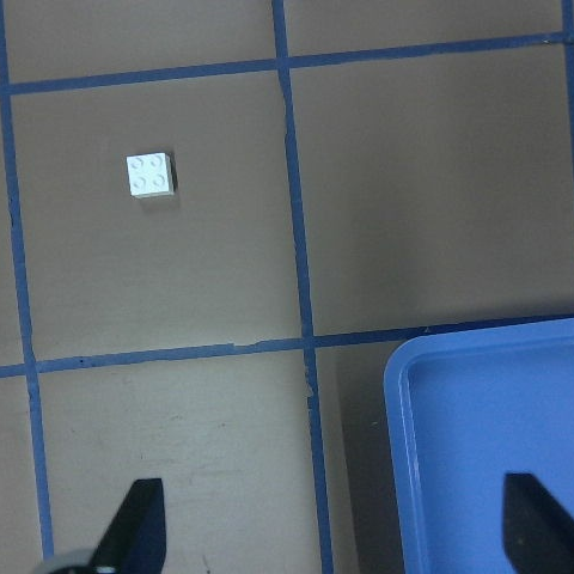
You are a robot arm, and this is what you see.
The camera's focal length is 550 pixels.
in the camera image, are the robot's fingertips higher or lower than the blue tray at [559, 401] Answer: lower
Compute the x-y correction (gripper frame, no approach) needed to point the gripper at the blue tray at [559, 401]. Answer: right by 21.7 cm / down by 7.3 cm
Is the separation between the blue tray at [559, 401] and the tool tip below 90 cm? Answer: yep
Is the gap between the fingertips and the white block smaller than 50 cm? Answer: yep
